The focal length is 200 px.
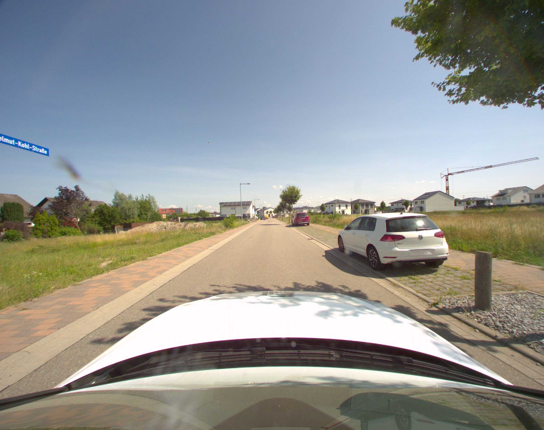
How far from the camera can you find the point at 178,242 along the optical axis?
1169cm

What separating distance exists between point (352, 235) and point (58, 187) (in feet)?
158

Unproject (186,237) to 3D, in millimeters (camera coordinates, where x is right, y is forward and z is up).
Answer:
(-5790, 13163, -1539)

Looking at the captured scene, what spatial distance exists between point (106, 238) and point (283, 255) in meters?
20.4

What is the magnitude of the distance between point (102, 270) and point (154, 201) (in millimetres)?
66213

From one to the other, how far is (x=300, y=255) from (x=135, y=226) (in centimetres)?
5425

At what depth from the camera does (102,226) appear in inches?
1658

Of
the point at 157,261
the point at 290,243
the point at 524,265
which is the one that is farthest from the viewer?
the point at 290,243

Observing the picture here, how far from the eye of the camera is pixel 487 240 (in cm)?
681

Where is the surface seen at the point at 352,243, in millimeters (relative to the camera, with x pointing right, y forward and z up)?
(2594, 6886, -996)

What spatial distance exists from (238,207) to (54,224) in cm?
5144

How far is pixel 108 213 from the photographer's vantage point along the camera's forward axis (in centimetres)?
4046

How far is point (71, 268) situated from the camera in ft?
19.7

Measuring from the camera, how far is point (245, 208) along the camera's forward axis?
78.1 meters

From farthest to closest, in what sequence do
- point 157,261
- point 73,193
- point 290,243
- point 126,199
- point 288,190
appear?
point 126,199 → point 73,193 → point 288,190 → point 290,243 → point 157,261

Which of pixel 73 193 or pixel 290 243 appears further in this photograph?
pixel 73 193

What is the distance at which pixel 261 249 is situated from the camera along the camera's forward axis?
350 inches

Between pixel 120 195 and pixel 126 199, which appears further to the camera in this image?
pixel 120 195

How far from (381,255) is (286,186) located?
1075 inches

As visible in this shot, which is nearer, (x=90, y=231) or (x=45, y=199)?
(x=90, y=231)

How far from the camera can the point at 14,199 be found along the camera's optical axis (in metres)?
44.7

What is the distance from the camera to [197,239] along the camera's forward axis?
13.3 m

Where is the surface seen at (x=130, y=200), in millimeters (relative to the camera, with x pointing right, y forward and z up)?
(-35626, 49762, 3118)
